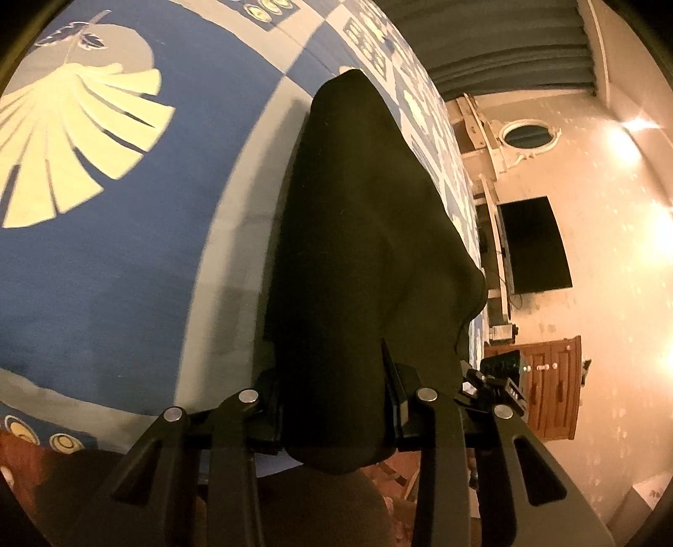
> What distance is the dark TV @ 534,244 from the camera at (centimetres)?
About 149.1 cm.
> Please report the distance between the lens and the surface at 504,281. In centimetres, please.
About 148.6 cm.
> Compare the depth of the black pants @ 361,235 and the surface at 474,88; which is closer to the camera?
The black pants @ 361,235.
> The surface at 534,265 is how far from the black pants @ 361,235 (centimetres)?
About 193.1 cm.
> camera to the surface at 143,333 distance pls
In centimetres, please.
About 7.5 cm.
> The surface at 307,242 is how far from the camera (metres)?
About 0.115 m.
